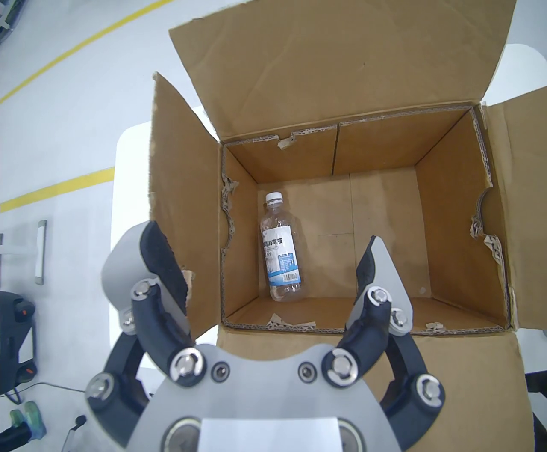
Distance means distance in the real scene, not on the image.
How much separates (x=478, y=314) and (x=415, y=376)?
0.239m

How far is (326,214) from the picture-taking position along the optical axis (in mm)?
377

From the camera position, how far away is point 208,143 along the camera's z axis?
0.244m

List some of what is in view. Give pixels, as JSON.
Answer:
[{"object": "clear bottle", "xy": [279, 257]}, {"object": "box floor", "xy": [385, 239]}]

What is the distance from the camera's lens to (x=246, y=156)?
30.6 cm

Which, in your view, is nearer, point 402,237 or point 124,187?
point 402,237

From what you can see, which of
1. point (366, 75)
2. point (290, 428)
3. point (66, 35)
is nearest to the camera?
point (290, 428)

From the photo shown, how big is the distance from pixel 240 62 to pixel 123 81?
6.034 feet

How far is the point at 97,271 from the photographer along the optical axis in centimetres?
122.5

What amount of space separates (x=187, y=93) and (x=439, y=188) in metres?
1.470

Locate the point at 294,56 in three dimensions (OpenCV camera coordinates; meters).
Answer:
(0.027, -0.162, 0.187)

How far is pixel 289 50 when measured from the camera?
18.3cm

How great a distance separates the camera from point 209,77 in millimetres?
208

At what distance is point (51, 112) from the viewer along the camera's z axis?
1587 millimetres

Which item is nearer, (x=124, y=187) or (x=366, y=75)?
(x=366, y=75)

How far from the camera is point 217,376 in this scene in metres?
0.061

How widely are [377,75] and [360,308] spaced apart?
229mm

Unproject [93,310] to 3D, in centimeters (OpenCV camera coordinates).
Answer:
(-106.5, 51.3, 119.5)
